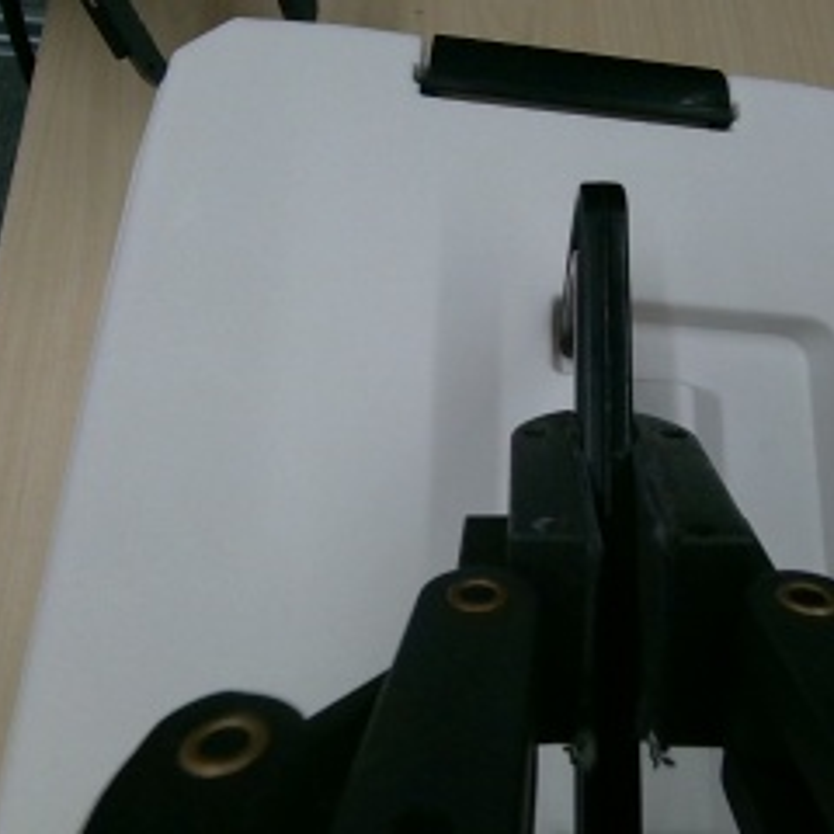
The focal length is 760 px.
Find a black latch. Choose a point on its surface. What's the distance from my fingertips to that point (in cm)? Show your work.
Where the fingertips would meet: pixel (580, 461), depth ≈ 11.2 cm
Black latch: pixel (575, 78), depth ≈ 17.7 cm
Forward = object depth - fingertip depth = 17.7 - 11.2 = 6.5 cm
Right of the fingertips ≈ 0.4 cm
Down from the fingertips ≈ -8.6 cm
Total distance = √(forward² + right² + down²) = √(6.5² + 0.4² + (-8.6)²) = 10.8 cm
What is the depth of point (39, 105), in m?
0.372
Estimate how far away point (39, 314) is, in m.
0.335
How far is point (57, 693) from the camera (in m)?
0.110
